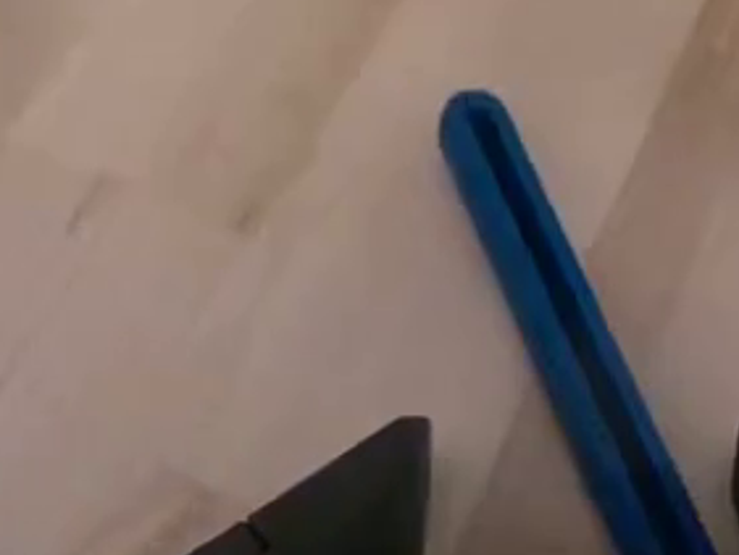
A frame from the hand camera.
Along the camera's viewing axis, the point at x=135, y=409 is 118 mm out.
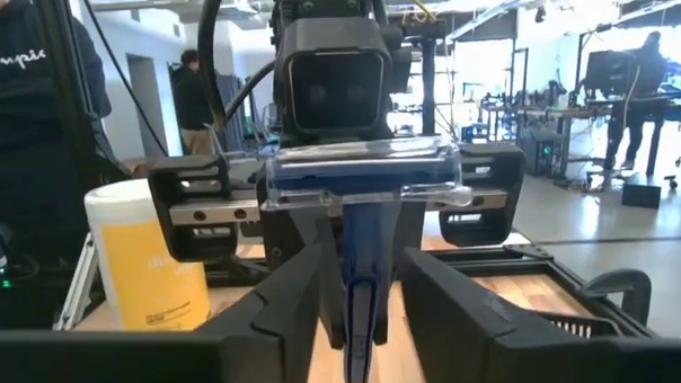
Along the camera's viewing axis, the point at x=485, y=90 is 4969 mm out.
